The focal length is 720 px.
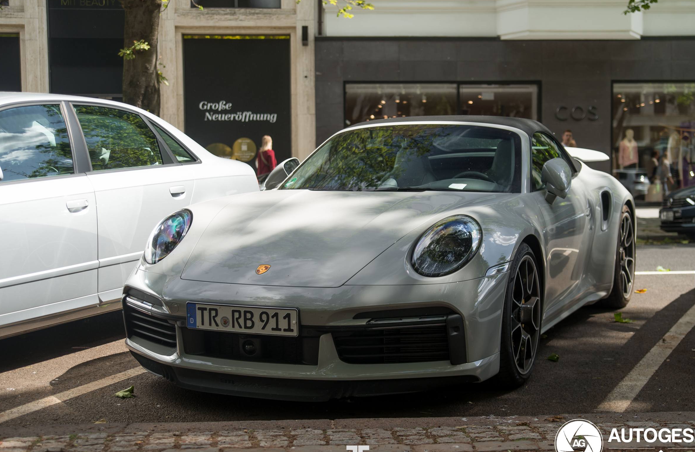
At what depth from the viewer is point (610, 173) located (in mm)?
16788

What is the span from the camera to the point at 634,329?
5.05 metres

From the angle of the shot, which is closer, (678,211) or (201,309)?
(201,309)

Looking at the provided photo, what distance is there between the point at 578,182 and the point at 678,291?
2.33 meters

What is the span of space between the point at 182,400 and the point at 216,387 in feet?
1.34

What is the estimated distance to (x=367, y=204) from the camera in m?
3.73

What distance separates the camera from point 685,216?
34.6 feet

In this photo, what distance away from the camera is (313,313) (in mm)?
3018

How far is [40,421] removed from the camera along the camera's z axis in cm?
326

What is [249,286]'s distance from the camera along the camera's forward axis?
3.13 meters

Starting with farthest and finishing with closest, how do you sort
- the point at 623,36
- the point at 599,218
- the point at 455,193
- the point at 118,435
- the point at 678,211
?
the point at 623,36, the point at 678,211, the point at 599,218, the point at 455,193, the point at 118,435

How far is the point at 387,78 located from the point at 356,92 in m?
0.79

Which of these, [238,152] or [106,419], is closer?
[106,419]

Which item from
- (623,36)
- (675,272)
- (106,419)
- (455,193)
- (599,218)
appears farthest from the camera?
(623,36)

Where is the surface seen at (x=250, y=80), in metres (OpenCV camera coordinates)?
(-2.22, -3.32, 16.41)

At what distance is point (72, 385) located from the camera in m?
3.84

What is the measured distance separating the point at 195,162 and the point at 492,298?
285 centimetres

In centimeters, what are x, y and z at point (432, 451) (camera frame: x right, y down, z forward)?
(30, 81, 256)

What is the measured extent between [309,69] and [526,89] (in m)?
5.04

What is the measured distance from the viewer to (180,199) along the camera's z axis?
4.95 m

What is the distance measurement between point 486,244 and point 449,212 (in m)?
0.28

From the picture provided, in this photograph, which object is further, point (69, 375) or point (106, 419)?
point (69, 375)

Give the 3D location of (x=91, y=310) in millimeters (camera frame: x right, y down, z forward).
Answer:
(-1566, 517, 4410)
